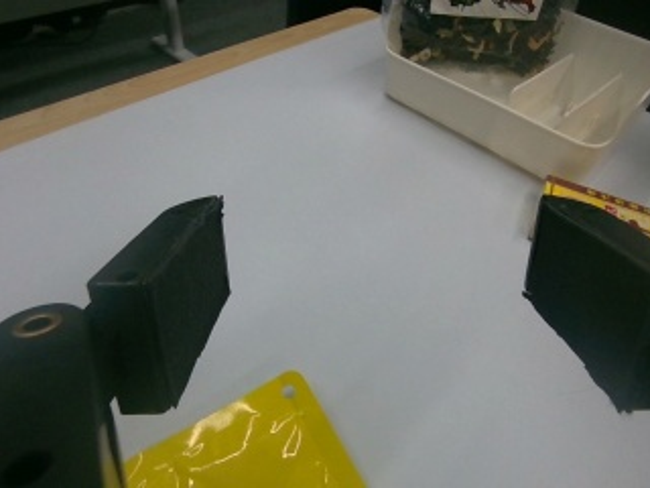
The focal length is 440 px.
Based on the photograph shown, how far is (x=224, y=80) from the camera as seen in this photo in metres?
0.453

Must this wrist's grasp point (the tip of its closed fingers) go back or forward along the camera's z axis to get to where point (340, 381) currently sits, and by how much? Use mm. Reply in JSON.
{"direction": "forward", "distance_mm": 137}

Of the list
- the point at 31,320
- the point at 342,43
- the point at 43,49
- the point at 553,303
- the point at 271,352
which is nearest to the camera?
the point at 31,320

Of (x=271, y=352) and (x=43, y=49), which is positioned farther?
(x=43, y=49)

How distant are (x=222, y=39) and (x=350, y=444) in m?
2.041

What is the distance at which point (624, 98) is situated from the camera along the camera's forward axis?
0.400 meters

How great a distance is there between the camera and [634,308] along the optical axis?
0.244ft

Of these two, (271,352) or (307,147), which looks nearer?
(271,352)

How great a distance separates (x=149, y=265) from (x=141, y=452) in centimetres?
16.5

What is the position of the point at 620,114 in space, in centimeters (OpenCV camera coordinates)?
(27.9, -12.2, 39.7)

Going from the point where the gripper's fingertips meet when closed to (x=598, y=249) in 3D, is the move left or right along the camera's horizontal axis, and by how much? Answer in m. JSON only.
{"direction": "right", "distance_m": 0.042}

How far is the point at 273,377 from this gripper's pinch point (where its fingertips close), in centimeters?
16.2

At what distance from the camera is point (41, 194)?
1.067 ft

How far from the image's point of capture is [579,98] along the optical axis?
1.420 ft

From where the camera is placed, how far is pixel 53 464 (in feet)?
0.159

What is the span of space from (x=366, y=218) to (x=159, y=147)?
0.599ft

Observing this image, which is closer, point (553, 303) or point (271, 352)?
point (553, 303)

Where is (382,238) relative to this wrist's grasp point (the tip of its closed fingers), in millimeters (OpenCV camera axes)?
(32, 1, 213)

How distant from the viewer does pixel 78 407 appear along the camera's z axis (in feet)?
0.180

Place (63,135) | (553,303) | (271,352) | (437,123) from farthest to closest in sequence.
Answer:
1. (437,123)
2. (63,135)
3. (271,352)
4. (553,303)

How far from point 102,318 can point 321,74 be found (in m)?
0.453

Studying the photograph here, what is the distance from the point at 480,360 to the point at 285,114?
0.925ft

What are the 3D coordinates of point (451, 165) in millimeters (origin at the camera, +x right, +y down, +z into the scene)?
(113, -69, 385)

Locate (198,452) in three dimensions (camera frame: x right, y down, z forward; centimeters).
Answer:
(-5.8, 9.6, 20.6)

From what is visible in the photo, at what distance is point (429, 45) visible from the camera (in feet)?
1.351

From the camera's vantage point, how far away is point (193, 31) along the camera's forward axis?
1971 mm

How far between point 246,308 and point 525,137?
264mm
